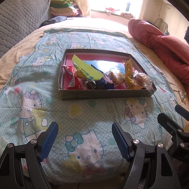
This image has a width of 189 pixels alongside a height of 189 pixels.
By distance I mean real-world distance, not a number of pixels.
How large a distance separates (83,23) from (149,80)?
100.6 cm

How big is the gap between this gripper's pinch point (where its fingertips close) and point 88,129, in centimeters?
5.8

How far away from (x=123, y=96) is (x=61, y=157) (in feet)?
0.698

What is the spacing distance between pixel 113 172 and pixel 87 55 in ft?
1.309

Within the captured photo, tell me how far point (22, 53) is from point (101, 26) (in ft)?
2.847

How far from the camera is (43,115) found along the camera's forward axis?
17.2cm

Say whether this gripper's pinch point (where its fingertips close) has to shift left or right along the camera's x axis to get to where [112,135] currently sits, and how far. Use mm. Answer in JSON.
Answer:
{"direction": "right", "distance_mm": 53}

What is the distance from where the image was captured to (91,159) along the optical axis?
0.450ft

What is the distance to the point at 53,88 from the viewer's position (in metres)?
0.229

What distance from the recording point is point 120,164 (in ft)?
0.464

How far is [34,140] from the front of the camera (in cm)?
6.0

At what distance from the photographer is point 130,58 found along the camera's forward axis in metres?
0.385

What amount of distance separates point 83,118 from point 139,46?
0.740m

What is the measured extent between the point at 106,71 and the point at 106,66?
0.107 feet

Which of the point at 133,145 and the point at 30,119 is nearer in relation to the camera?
the point at 133,145

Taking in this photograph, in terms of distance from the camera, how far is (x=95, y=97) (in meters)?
0.227

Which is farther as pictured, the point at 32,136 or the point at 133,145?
the point at 32,136

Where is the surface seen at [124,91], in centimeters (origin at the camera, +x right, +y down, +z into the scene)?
(7.9, -0.8, 22.3)

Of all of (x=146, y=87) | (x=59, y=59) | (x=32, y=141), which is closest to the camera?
(x=32, y=141)

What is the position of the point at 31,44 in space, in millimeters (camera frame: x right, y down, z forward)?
(-367, -309, 377)

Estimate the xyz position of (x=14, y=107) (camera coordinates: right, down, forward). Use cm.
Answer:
(-21.0, 3.3, 16.3)

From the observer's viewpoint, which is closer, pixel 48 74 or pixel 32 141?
pixel 32 141

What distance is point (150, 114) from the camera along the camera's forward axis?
0.230 m

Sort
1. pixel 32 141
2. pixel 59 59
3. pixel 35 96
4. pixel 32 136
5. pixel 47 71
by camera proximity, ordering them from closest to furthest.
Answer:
pixel 32 141
pixel 32 136
pixel 35 96
pixel 47 71
pixel 59 59

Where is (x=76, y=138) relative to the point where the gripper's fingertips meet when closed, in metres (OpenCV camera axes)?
(-0.022, 0.044, 0.031)

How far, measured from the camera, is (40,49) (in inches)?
13.92

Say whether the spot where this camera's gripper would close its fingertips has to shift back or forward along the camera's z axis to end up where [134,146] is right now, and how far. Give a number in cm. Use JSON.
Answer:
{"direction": "back", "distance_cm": 6.0}
